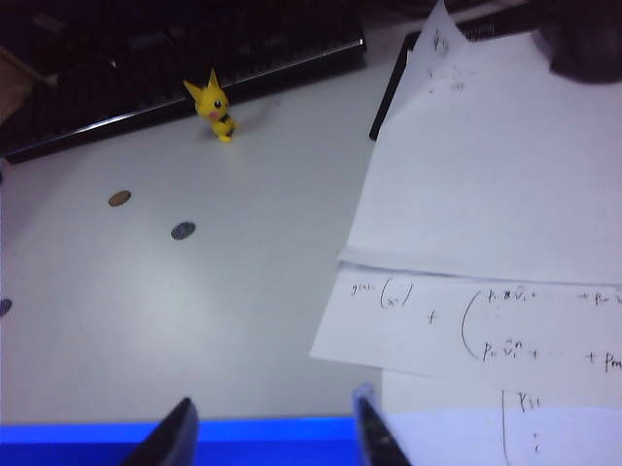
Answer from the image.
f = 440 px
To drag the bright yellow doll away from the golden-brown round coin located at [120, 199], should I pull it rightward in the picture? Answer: yes
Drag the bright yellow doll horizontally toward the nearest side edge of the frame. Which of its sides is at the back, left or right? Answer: right
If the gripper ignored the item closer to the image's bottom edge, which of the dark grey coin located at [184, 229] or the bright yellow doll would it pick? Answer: the bright yellow doll
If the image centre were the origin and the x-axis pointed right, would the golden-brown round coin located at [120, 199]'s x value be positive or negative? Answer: negative
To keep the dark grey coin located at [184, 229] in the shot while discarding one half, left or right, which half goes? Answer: right
